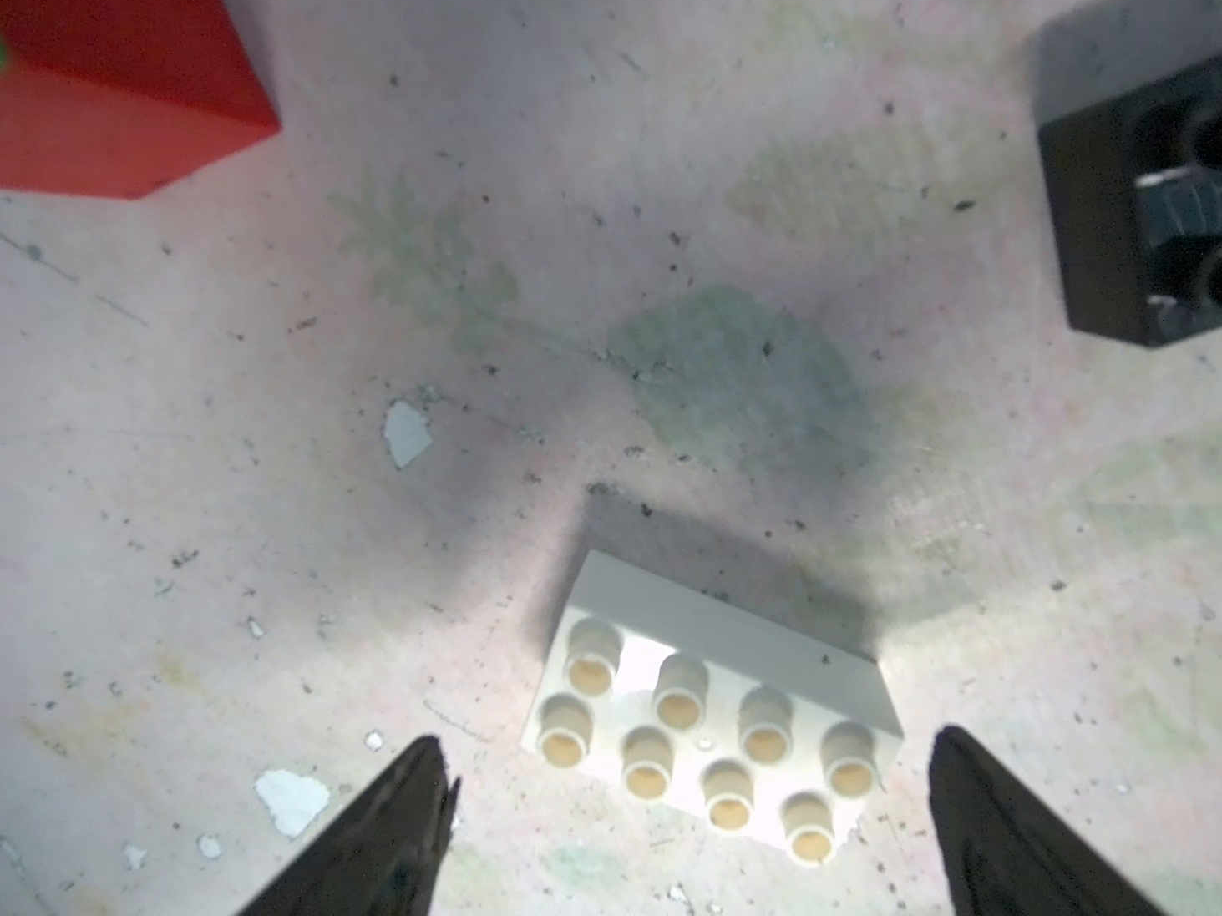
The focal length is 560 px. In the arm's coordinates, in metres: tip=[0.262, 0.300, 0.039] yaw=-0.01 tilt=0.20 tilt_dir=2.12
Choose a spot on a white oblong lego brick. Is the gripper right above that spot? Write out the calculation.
White oblong lego brick: at (681, 677)
Spot straight below the gripper: (682, 736)
Offset right in the image: about 0.000 m
Offset up in the image: about 0.010 m
Image right, in the arm's axes = (cos(yaw), sin(yaw)) = (cos(-0.01), sin(-0.01)) = (1.000, -0.010)
Image up, in the arm's axes = (-sin(yaw), cos(yaw)) = (0.010, 1.000)
Move = offset right * image right + offset up * image up = 0.000 * (1.000, -0.010) + 0.010 * (0.010, 1.000) = (0.000, 0.010) m
Target = tip + move = (0.262, 0.300) + (0.000, 0.010) = (0.262, 0.310) m
Length of the move = sqrt(0.000^2 + 0.010^2) = 0.010 m
Lined up (within 0.02 m)? 0.010 < 0.02, so yes
